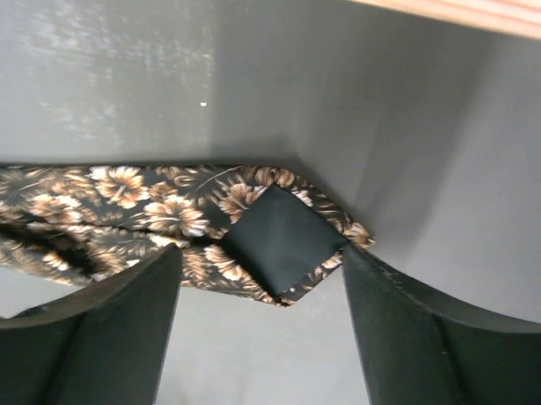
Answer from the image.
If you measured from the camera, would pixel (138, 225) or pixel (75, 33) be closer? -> Weighing pixel (138, 225) against pixel (75, 33) for camera distance, the nearer is pixel (75, 33).
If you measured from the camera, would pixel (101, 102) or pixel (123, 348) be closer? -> Weighing pixel (101, 102) against pixel (123, 348) for camera distance, the nearer is pixel (123, 348).
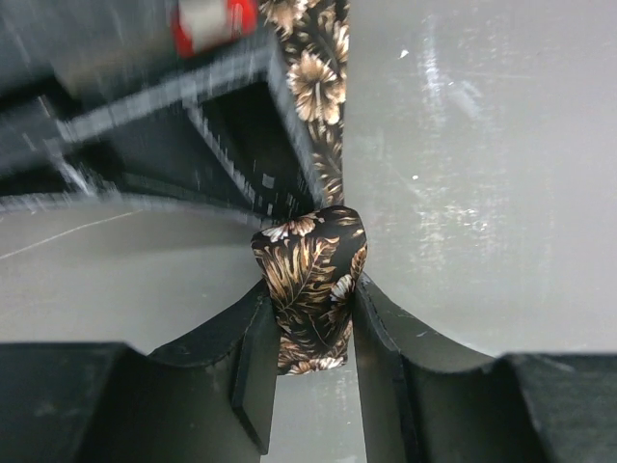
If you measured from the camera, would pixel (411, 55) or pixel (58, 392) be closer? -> Weighing pixel (411, 55) against pixel (58, 392) for camera distance, the nearer is pixel (58, 392).
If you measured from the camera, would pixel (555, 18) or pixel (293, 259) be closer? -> Weighing pixel (555, 18) against pixel (293, 259) for camera distance, the nearer is pixel (293, 259).
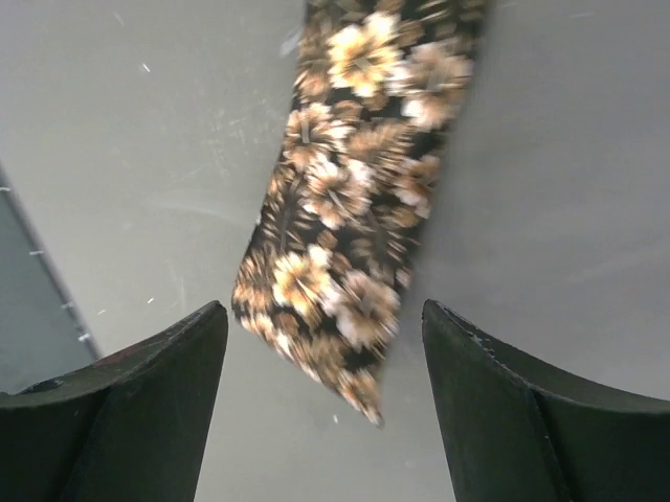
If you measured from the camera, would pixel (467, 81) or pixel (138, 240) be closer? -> Weighing pixel (467, 81) against pixel (138, 240) for camera distance, the nearer is pixel (467, 81).
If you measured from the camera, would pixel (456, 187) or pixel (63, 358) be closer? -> Weighing pixel (456, 187) against pixel (63, 358) for camera distance, the nearer is pixel (456, 187).
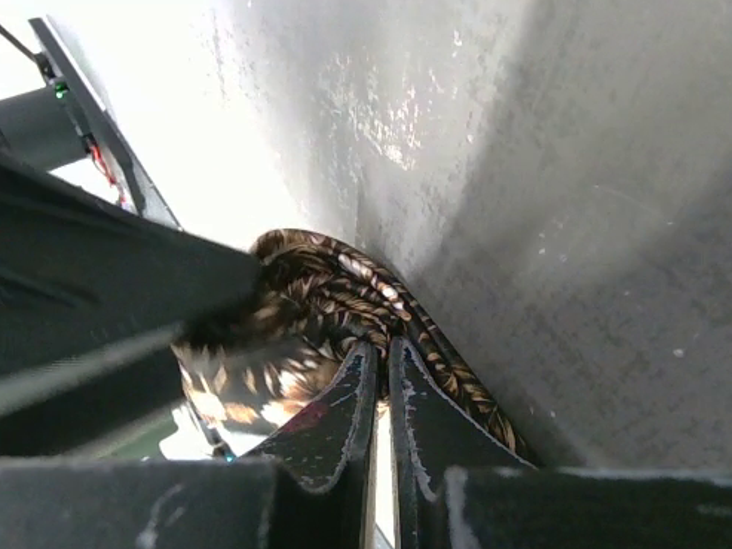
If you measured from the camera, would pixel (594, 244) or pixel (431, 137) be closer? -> Weighing pixel (594, 244) against pixel (431, 137) for camera distance, the nearer is pixel (594, 244).
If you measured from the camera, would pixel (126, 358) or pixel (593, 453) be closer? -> Weighing pixel (126, 358) against pixel (593, 453) for camera distance, the nearer is pixel (593, 453).
